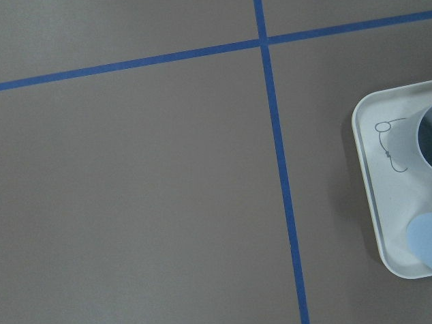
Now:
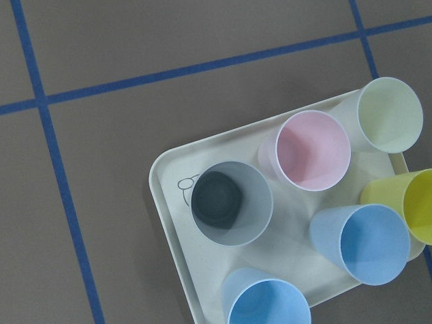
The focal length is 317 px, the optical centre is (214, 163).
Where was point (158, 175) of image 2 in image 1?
[358, 116]
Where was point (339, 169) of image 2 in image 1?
out of view
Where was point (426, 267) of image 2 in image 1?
out of view
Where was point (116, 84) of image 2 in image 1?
[328, 29]
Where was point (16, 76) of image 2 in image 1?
[245, 19]
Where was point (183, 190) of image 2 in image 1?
[380, 132]
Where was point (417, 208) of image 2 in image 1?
out of view
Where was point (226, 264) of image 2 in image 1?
[413, 208]
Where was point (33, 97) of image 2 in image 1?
[257, 37]
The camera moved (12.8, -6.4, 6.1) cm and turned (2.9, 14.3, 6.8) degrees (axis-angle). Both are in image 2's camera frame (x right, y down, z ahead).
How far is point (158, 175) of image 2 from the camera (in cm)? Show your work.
Same point in image 1: (358, 116)
Lens distortion: small
Corrected for the turn = (358, 116) rotated by (-2.9, -14.3, -6.8) degrees = (265, 124)
Parallax in x = 265 − 158 = 107 px
Pixels from centre = 265 − 214 = 51 px
Depth = (focal length × move right − pixels from centre × move ahead) ÷ parallax = (317 × 12.8 − 51 × 6.1) ÷ 107 = (4057.6 − 311.1) ÷ 107 = 3746.5 ÷ 107 = 35.0 cm
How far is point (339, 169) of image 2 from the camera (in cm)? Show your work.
Same point in image 1: out of view, so can't triangulate
Estimated depth ≈ 31.0 cm
